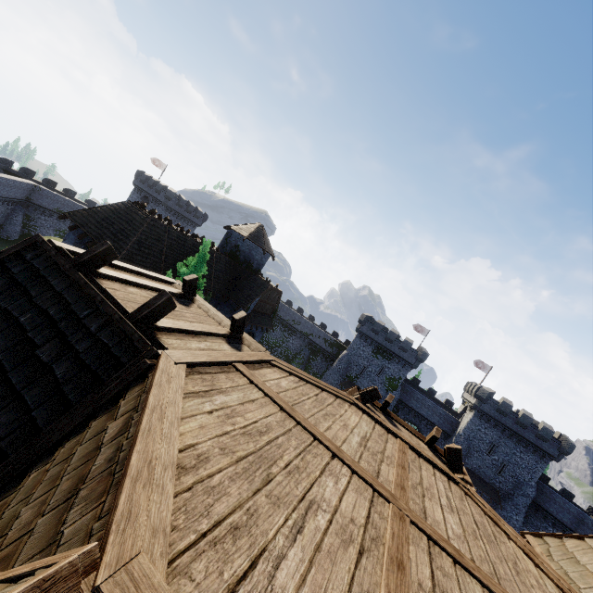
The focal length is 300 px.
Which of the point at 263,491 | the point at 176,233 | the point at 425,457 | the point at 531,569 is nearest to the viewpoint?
the point at 263,491

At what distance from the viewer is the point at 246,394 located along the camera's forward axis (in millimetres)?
3861

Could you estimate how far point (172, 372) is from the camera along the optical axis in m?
3.16

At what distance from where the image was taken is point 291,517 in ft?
7.63

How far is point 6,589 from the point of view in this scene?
3.87 feet

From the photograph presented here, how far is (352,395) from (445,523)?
3390 millimetres

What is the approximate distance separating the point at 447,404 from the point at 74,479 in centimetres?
5715

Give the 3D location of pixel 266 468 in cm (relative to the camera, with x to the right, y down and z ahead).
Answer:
(-27, 157, 270)

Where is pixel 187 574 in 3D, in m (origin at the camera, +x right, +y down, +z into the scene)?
(-0.56, 1.43, 1.53)

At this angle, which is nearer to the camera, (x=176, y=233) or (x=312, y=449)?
(x=312, y=449)

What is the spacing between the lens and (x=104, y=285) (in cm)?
441

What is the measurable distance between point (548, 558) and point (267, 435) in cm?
572

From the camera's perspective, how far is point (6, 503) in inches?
88.8

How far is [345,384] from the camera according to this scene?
48.3 m

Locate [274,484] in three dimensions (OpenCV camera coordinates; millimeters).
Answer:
(-189, 1628, 2572)

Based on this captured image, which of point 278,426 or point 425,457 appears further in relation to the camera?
point 425,457

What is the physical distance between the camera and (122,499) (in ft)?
5.20

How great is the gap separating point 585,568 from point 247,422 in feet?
19.3

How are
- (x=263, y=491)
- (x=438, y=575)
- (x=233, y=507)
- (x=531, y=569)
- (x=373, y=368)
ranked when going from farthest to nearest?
(x=373, y=368), (x=531, y=569), (x=438, y=575), (x=263, y=491), (x=233, y=507)

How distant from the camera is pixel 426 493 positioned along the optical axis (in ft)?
14.4

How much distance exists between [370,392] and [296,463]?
441 cm

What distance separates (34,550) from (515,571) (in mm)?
5186

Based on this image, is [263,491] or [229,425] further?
[229,425]
